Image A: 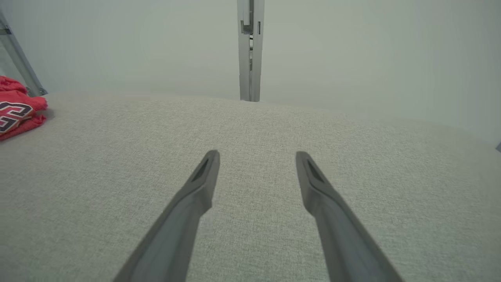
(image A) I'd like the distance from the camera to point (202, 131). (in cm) It's about 31.1 cm away.
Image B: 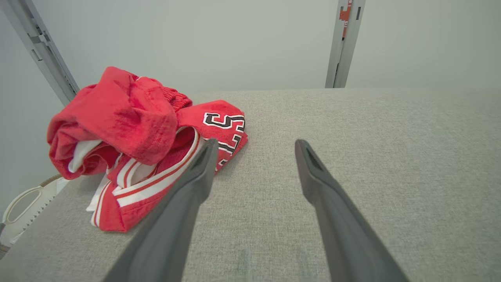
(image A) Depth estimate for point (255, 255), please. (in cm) It's roughly 16.7 cm from the lens.
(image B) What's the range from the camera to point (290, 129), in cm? Maybe 28.9 cm.
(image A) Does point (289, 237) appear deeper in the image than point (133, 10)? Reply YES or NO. NO
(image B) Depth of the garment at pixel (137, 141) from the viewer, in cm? Depth: 15.4 cm.
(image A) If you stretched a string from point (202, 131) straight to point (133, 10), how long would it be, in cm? Roughly 61.1 cm.
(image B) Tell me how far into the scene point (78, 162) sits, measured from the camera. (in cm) Looks like 19.5 cm.
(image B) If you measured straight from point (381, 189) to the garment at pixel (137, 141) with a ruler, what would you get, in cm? Estimated: 24.0 cm.
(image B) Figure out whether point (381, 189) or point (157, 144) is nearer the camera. Point (157, 144) is nearer.
